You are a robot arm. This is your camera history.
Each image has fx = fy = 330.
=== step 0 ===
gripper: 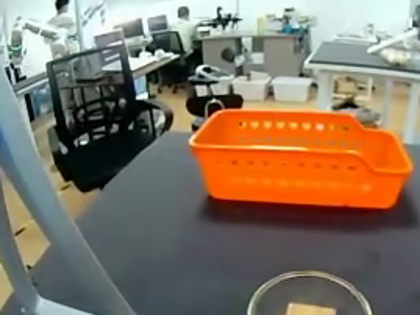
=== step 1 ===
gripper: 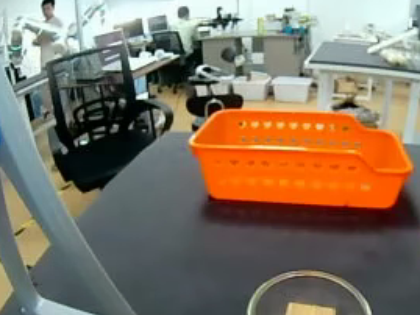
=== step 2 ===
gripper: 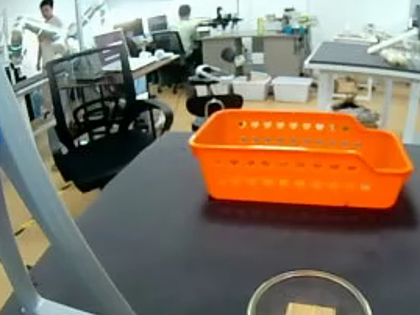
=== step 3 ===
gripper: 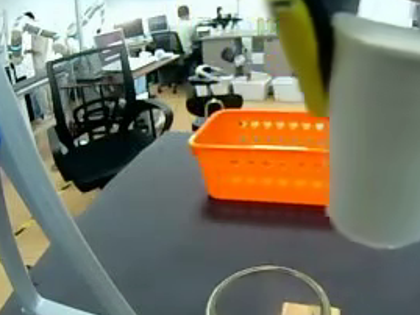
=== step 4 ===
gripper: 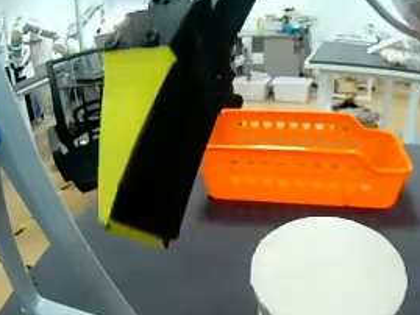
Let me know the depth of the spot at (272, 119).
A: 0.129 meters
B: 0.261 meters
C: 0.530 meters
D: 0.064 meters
C
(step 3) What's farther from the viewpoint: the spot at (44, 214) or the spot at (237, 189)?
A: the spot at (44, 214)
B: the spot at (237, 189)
B
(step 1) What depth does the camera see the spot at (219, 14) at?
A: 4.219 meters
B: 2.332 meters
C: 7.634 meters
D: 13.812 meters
A
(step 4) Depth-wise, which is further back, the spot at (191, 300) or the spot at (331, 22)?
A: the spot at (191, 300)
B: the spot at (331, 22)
B
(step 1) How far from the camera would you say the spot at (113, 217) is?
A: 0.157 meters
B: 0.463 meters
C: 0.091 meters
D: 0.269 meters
B
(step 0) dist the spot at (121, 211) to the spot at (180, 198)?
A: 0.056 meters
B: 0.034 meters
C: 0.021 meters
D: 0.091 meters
D
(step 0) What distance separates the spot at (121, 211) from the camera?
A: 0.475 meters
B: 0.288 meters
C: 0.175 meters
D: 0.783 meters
A
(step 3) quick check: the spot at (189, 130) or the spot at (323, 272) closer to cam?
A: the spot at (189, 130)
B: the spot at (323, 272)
B
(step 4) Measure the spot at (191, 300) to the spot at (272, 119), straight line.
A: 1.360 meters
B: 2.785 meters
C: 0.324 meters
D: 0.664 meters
C
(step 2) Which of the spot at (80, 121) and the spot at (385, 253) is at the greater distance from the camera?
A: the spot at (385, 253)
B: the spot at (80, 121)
B
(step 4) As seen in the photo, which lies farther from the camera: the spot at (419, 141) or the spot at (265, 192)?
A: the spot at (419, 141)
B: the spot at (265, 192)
A
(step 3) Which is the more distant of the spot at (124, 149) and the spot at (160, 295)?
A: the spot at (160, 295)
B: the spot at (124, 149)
B
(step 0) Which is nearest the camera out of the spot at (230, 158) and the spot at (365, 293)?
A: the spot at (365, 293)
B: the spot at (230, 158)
A
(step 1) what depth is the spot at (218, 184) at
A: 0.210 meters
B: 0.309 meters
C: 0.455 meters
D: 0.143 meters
C
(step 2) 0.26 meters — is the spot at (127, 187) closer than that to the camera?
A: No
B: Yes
A
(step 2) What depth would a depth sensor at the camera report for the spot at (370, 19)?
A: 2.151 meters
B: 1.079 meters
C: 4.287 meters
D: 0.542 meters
C
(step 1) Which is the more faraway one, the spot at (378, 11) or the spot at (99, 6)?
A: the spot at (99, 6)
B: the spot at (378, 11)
B
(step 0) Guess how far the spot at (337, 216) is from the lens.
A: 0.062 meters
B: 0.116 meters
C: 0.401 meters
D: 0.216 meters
C
